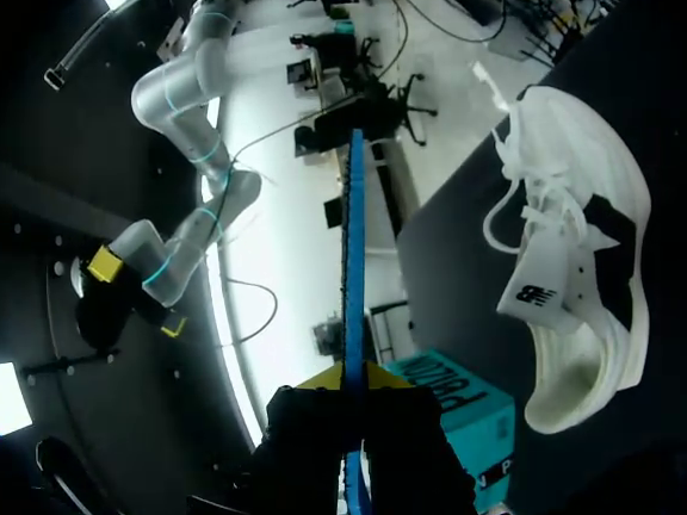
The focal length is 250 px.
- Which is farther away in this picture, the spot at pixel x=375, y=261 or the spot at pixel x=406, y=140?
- the spot at pixel x=375, y=261
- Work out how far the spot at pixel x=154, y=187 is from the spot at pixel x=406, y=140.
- 11.0 feet
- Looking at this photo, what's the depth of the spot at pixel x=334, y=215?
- 9.9 feet
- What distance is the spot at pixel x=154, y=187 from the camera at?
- 9.0 feet
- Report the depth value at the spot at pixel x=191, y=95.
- 1.0 feet
